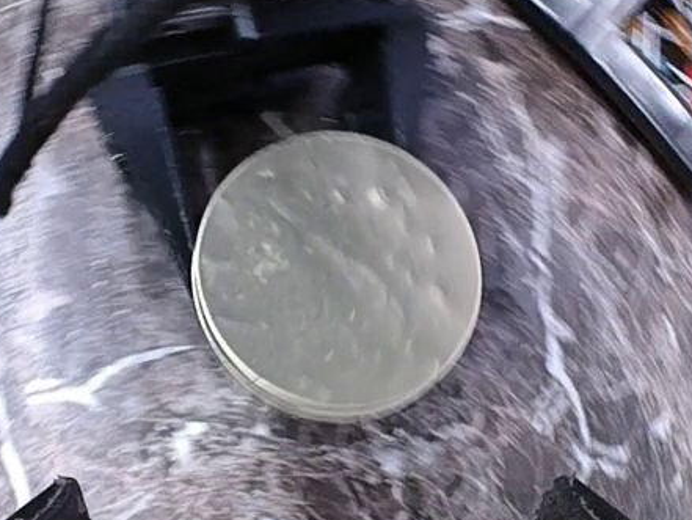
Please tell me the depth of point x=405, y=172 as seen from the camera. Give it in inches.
The camera is 6.4 in from point x=405, y=172.
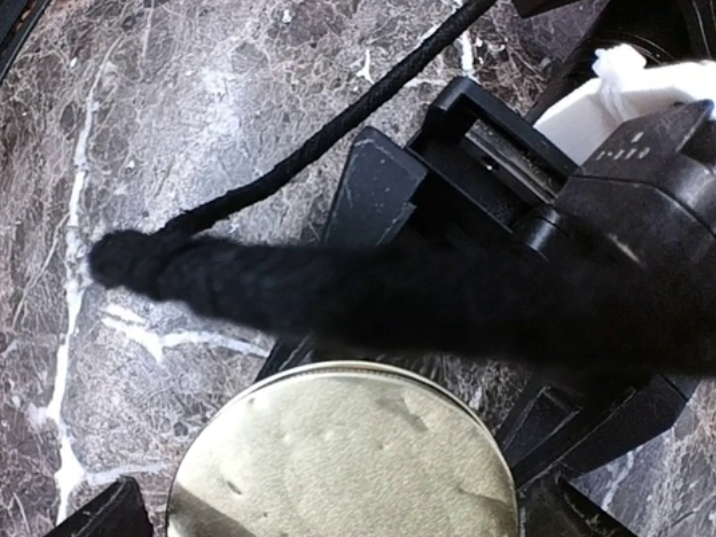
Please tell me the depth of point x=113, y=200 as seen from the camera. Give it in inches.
The camera is 6.5 in from point x=113, y=200.
